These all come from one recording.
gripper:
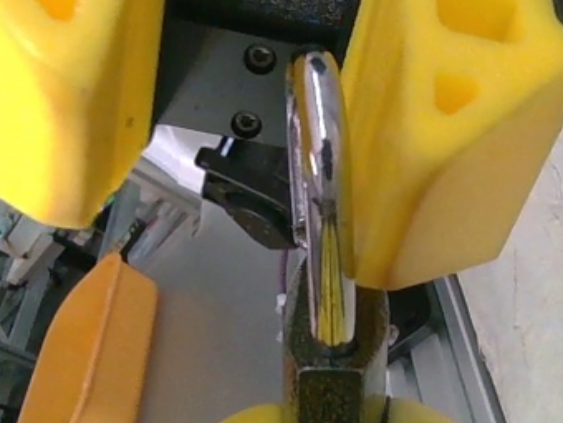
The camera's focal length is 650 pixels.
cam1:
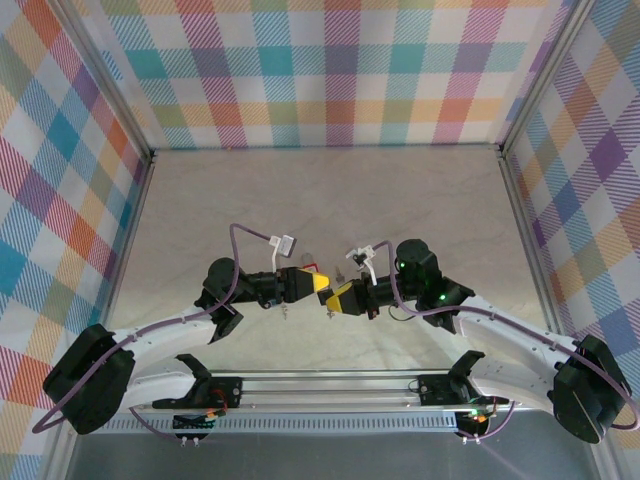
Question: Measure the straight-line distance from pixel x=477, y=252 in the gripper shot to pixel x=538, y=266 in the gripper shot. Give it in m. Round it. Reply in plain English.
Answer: Around 0.30 m.

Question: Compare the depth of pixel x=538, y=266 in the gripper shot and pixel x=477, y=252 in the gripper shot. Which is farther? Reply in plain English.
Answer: Pixel x=538, y=266 in the gripper shot is the farther one.

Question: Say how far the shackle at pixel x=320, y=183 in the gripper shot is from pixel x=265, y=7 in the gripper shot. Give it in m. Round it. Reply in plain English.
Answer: Around 0.07 m.

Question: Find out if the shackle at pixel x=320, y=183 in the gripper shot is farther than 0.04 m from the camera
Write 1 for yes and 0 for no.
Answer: 1

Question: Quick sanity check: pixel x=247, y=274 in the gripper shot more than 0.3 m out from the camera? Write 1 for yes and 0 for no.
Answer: 1

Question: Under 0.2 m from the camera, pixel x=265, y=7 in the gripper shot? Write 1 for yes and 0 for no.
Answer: 1

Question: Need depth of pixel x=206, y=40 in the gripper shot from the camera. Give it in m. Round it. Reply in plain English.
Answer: 0.13 m from the camera.

